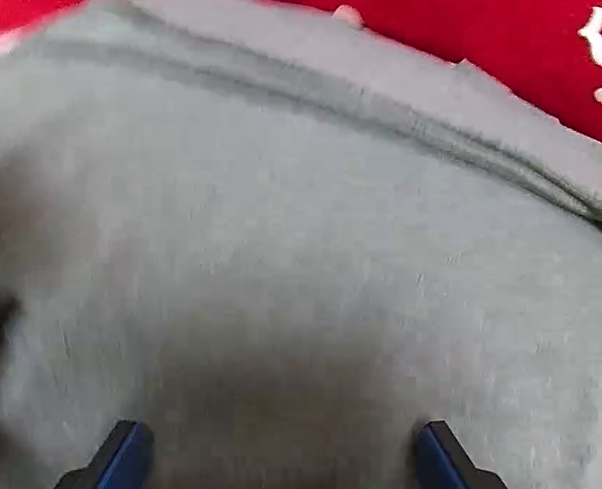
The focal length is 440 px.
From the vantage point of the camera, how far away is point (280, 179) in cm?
17.4

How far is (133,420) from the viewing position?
0.353ft

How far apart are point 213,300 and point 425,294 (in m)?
0.072

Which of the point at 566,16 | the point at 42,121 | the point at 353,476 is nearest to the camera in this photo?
the point at 353,476

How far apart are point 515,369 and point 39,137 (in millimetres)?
221

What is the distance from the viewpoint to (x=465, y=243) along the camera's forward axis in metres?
0.168

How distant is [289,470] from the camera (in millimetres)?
105

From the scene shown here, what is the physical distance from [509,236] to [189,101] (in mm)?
161

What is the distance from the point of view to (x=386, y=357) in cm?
13.1

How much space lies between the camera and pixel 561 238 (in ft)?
0.611

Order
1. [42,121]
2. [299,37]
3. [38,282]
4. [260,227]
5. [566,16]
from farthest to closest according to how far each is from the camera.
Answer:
[566,16] > [299,37] > [42,121] > [260,227] > [38,282]

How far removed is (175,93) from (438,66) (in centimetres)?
27.2

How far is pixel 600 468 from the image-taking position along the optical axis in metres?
0.114

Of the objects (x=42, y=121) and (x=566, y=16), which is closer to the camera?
(x=42, y=121)

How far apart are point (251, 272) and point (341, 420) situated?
55mm

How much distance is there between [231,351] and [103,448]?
0.158 ft

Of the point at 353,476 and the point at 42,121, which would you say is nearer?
the point at 353,476

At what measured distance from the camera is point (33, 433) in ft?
0.326

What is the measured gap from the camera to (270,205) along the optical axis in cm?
16.3

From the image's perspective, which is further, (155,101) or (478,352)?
(155,101)

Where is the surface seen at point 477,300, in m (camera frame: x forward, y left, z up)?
(0.151, -0.065, -0.019)

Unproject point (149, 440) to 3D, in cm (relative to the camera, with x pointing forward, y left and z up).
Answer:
(10.3, 4.0, -5.1)

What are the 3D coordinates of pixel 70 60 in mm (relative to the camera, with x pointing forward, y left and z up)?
(225, 137, 119)
